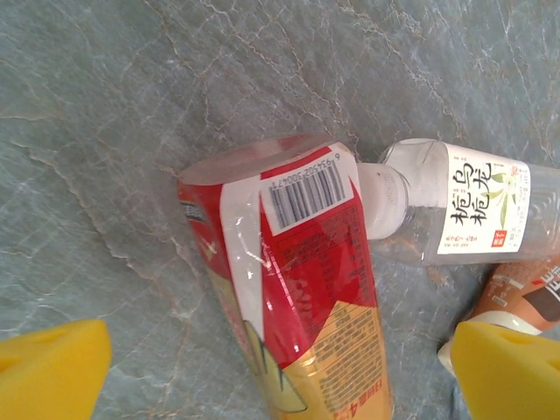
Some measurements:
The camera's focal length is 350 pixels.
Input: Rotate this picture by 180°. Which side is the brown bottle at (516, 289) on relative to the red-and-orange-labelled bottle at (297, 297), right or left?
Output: left
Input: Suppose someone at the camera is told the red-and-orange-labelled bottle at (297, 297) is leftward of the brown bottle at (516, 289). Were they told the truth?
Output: yes
